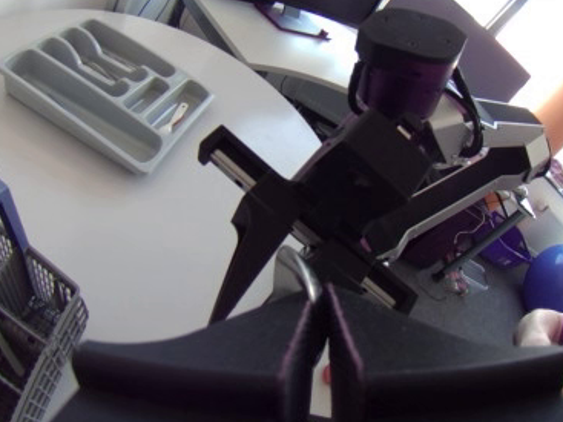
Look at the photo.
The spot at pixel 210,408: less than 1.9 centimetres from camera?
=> No.
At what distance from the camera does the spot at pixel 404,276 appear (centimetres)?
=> About 180.4 centimetres.
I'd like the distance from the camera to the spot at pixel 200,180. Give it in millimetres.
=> About 563 millimetres from the camera.
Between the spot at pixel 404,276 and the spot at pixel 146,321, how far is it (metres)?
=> It's about 1.664 metres.
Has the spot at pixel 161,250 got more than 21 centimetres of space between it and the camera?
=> Yes.
